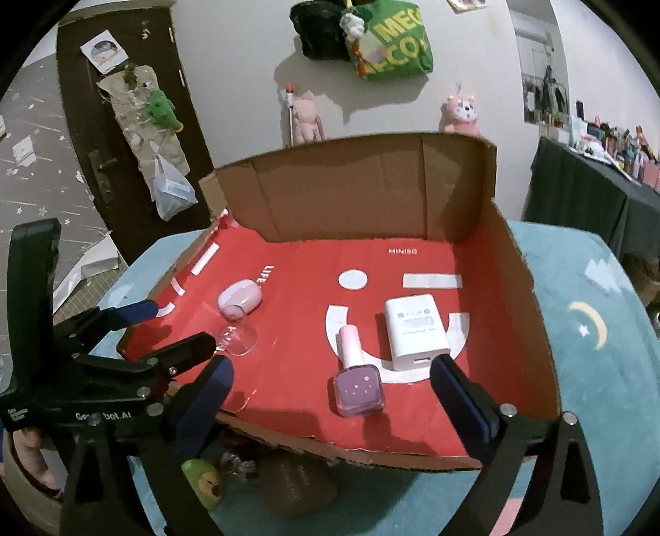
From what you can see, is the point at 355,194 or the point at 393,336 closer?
the point at 393,336

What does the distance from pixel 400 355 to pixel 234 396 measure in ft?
0.480

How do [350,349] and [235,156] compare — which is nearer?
[350,349]

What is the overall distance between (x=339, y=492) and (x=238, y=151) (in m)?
1.576

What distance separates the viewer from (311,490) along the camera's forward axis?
12.3cm

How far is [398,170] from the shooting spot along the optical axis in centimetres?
25.9

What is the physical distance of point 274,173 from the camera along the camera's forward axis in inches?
11.87

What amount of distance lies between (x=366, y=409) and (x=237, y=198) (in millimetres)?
325

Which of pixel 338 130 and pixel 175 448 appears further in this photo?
pixel 338 130

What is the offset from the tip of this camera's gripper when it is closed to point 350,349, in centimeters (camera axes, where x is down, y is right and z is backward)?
(1.4, 1.4, -6.8)

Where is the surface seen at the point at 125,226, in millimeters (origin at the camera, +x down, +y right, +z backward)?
(-270, -927, -840)

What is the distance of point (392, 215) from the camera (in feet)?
0.988

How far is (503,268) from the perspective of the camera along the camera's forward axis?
18.7cm

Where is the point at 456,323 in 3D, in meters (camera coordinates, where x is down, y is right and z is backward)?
(0.035, 0.117, -0.213)

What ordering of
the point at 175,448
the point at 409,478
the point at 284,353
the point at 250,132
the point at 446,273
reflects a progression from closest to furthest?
the point at 175,448, the point at 409,478, the point at 284,353, the point at 446,273, the point at 250,132

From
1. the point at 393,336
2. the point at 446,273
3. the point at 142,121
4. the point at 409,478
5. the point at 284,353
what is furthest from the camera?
the point at 142,121

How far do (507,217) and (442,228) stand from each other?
1.221 m

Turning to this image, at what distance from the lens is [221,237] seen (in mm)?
345

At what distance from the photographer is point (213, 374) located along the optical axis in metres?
0.090

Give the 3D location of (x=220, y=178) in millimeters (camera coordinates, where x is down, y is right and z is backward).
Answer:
(-158, -161, -323)

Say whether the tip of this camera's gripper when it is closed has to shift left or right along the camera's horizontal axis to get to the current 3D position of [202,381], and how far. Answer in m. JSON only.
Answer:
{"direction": "left", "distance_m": 0.051}

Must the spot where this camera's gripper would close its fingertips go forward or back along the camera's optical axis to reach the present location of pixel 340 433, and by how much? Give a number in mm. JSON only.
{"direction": "forward", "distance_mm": 34}

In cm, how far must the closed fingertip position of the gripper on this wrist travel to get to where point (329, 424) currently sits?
7.9

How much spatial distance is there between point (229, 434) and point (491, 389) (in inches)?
7.96

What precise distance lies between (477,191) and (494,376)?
0.203 m

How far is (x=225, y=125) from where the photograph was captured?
1.160 meters

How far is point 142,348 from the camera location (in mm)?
216
